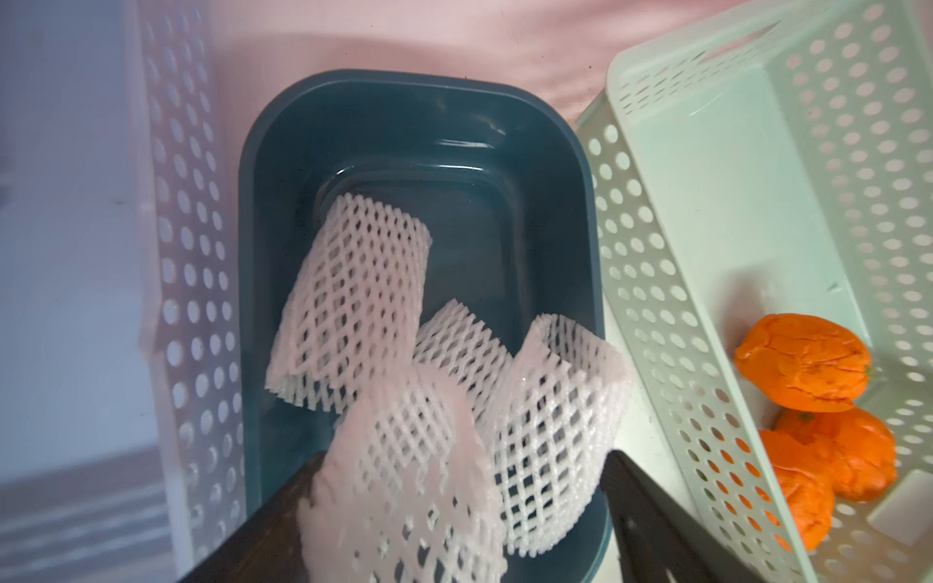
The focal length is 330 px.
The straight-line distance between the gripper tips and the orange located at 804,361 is 0.256 m.
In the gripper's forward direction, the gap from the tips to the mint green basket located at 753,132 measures 0.247 m.
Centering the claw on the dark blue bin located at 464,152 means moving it 0.002 m to the left and 0.066 m up.
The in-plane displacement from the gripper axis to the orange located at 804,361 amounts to 0.225 m to the right and 0.052 m down.
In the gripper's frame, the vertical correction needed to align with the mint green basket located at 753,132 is 0.072 m up.
